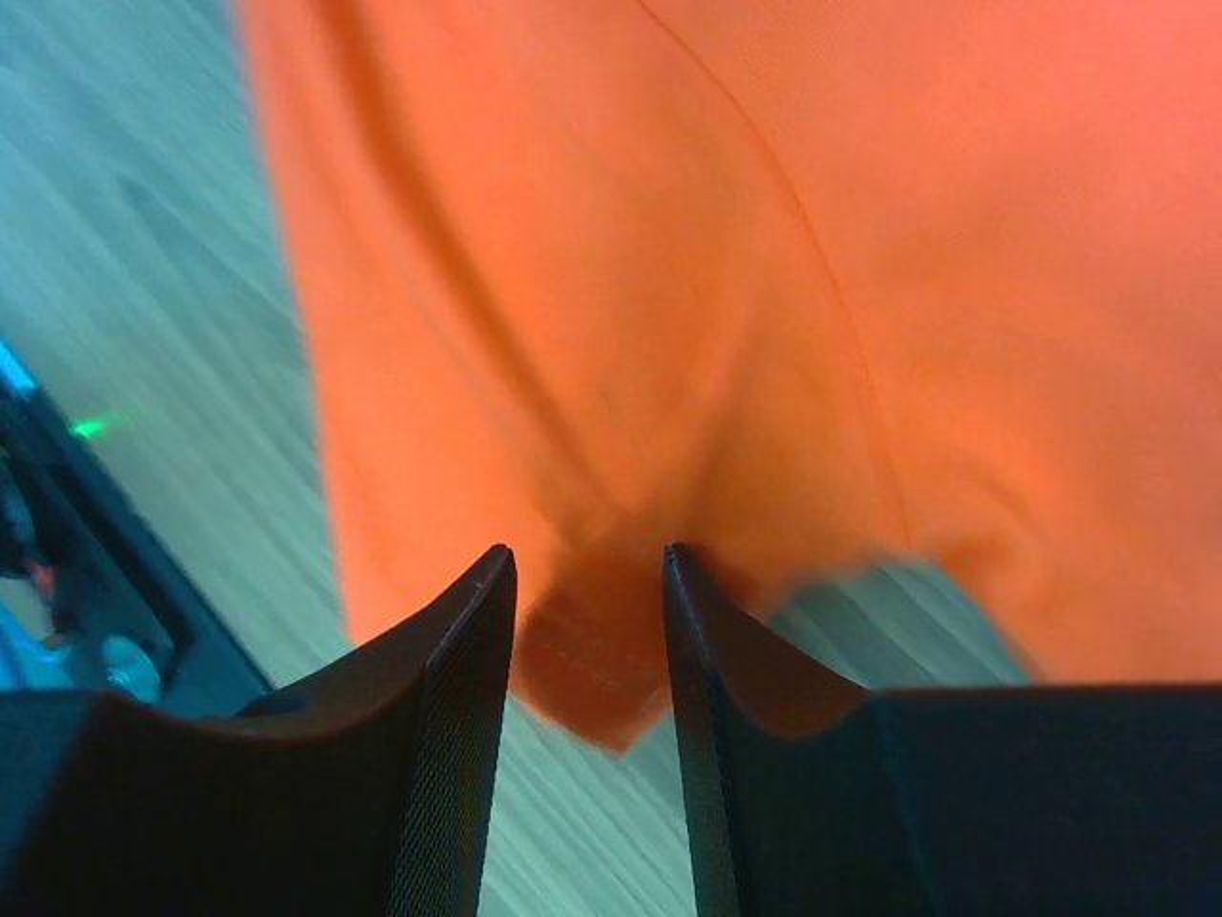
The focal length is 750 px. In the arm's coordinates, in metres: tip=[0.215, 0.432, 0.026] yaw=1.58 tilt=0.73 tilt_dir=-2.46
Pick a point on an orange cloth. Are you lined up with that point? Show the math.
Orange cloth: pixel (799, 287)
Going straight down, the gripper lands at: (613, 540)
Offset right in the picture ≈ 0.036 m
Offset up in the picture ≈ 0.054 m
Picture right, in the arm's axes = (cos(yaw), sin(yaw)) = (cos(1.58), sin(1.58)) = (-0.009, 1.000)
Picture up, in the arm's axes = (-sin(yaw), cos(yaw)) = (-1.000, -0.009)
Move = offset right × picture right + offset up × picture up = 0.036 × (-0.009, 1.000) + 0.054 × (-1.000, -0.009) = (-0.054, 0.036) m
Goal = tip + move = (0.215, 0.432) + (-0.054, 0.036) = (0.161, 0.468) m
Distance to move = √((-0.054)² + 0.036²) = 0.065 m
Lined up (within 0.02 m)? 0.065 ≥ 0.02, so no
